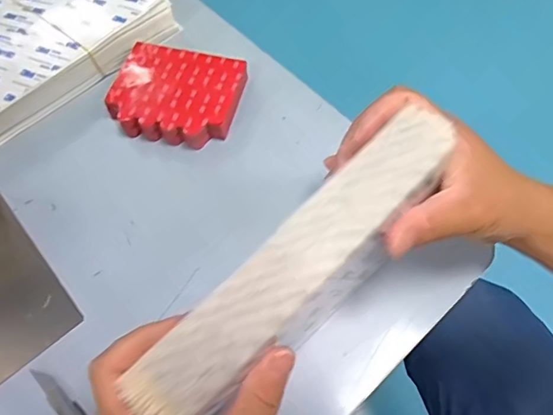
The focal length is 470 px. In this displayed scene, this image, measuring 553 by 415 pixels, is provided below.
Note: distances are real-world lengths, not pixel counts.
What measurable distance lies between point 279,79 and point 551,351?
17.27 inches

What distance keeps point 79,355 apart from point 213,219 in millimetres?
142

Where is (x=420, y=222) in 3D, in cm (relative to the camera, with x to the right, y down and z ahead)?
(7.9, 0.8, 25.9)

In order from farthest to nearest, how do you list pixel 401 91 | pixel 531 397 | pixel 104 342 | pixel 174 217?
1. pixel 531 397
2. pixel 174 217
3. pixel 104 342
4. pixel 401 91

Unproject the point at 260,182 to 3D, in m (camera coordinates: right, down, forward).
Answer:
(-0.014, -0.021, 0.405)

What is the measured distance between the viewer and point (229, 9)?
187.0 centimetres

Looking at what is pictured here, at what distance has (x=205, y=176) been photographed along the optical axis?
1.322ft

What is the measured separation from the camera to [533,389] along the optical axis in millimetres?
491

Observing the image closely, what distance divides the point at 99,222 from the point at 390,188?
0.813 ft

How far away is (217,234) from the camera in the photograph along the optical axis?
1.268ft

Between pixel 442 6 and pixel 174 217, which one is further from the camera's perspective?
pixel 442 6

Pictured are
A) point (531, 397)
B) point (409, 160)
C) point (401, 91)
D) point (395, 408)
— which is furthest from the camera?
point (395, 408)

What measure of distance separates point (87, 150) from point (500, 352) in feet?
1.57

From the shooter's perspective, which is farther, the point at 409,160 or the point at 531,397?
the point at 531,397

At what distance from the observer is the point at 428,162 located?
0.799 ft

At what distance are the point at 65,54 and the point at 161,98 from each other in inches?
3.83

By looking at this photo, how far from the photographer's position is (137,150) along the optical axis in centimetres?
41.0

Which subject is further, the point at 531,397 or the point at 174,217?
the point at 531,397

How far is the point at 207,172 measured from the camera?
0.40 m

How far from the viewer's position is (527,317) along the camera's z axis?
0.58 metres

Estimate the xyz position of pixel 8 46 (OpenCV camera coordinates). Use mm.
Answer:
(-240, -144, 420)

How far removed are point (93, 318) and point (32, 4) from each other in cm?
30.4

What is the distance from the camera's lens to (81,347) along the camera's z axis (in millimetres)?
335
